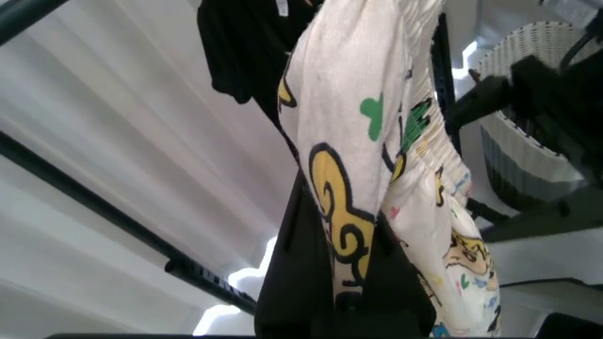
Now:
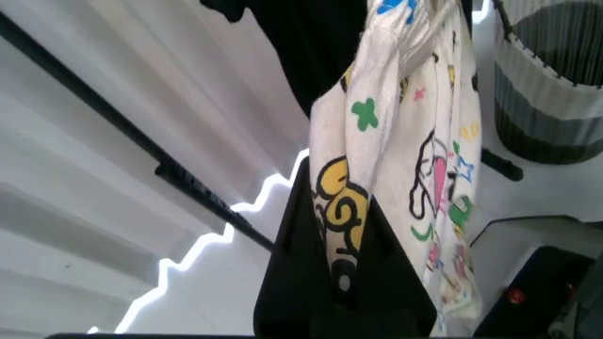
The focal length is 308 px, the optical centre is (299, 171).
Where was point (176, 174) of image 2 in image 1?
[186, 268]
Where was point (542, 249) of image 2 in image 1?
[552, 316]
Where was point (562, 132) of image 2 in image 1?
[553, 192]
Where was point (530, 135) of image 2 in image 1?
[523, 192]
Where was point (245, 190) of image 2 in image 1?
[250, 255]
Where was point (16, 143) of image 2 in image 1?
[24, 230]
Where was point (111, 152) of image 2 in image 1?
[116, 229]
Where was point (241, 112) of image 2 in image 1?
[242, 179]
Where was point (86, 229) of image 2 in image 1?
[88, 308]
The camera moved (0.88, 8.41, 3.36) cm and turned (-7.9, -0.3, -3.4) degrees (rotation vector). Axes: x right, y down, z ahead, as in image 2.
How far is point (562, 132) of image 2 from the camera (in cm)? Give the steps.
Match in image 1: (553, 192)
Lens distortion: small
With the camera's turn undone = (553, 192) rotated by (7.9, 0.3, 3.4) degrees = (554, 165)
Shift in y = 165 - 132 = 33 px
Pixels from centre = 165 - 171 = -6 px
Depth = (focal length * move down - pixels from centre * move ahead) / shift = (308 * 8.41 - (-6) * 3.36) / 33 = (2590.28 - (-20.16)) / 33 = 2610.44 / 33 = 79.1 cm
